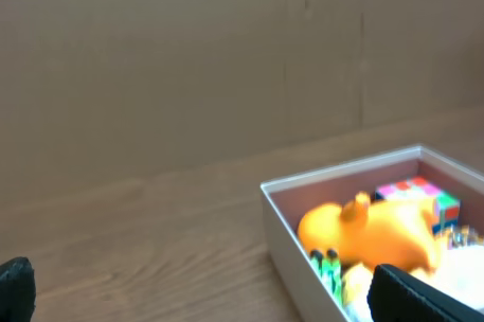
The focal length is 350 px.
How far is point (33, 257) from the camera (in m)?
0.472
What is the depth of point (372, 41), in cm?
59.4
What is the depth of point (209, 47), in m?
0.560
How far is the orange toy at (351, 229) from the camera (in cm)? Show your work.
Actual span ≈ 12.2 cm
Endpoints: (299, 225), (432, 236)
Apparent span = √((432 − 299)² + (236 − 225)²) = 133 px
Distance from the camera = focal length × actual span / apparent span = 350 × 12.2 / 133 = 32.1 cm
